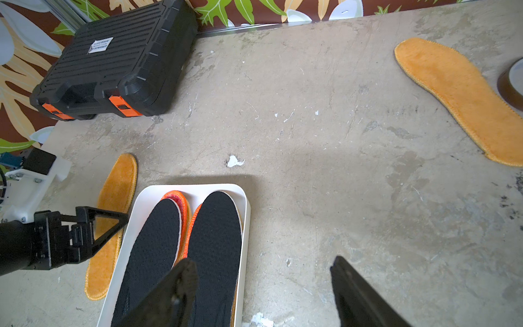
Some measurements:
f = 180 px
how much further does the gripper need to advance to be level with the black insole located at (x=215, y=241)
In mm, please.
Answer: 109 mm.
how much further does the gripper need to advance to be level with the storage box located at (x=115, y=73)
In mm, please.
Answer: 330 mm.
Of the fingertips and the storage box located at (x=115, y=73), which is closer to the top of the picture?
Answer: The storage box located at (x=115, y=73) is closer to the top edge than the fingertips.
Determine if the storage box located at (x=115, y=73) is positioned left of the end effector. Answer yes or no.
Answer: yes
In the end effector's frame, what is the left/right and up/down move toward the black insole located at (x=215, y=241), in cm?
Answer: The in-plane displacement from the gripper axis to the black insole located at (x=215, y=241) amounts to 6.0 cm to the left and 10.4 cm down.
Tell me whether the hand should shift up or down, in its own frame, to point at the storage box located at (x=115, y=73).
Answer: To aim directly at the storage box located at (x=115, y=73), the end effector must shift, in its own frame, up.
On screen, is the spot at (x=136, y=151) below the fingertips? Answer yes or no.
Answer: No.
